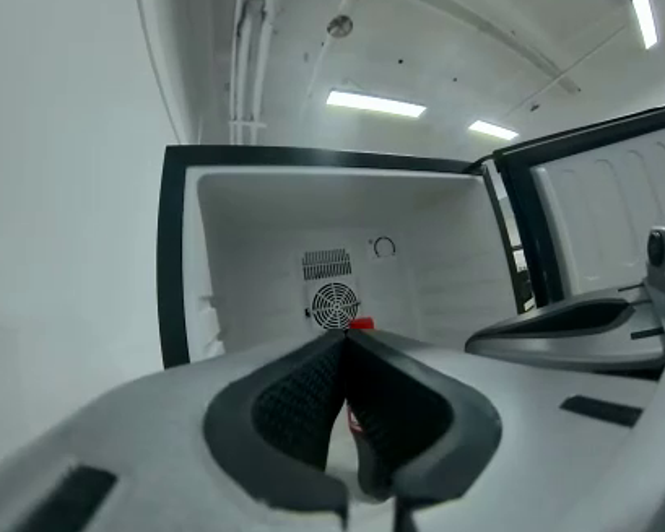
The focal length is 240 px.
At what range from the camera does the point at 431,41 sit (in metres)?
1.863

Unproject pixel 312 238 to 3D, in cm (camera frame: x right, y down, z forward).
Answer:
(-3.5, -4.8, 42.9)

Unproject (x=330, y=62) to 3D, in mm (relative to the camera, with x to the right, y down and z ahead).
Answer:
(-36, -2213, 2107)

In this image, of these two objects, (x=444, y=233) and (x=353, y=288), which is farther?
(x=353, y=288)

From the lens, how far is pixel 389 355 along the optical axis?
0.088 meters

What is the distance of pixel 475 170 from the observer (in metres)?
0.302

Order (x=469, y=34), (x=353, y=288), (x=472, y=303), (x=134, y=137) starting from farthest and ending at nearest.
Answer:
(x=469, y=34) > (x=134, y=137) > (x=353, y=288) > (x=472, y=303)

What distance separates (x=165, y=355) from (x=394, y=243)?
0.417 m

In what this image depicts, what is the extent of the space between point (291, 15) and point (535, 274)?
2.643m

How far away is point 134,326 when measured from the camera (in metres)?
0.793

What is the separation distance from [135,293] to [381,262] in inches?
37.19

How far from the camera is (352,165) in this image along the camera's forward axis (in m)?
0.232

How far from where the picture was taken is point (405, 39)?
185.7 centimetres

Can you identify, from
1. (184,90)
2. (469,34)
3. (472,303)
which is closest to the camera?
(472,303)

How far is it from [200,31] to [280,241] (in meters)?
2.209

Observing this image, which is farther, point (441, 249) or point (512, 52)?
point (512, 52)

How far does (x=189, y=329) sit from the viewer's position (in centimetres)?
17.6

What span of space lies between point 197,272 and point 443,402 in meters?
0.197

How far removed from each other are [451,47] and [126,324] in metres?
3.616

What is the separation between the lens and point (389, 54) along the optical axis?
6.739 feet

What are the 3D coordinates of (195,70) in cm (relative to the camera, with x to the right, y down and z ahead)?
(-116.6, -153.8, 146.2)

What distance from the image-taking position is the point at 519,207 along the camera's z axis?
0.262 m

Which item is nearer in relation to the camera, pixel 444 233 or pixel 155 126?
pixel 444 233
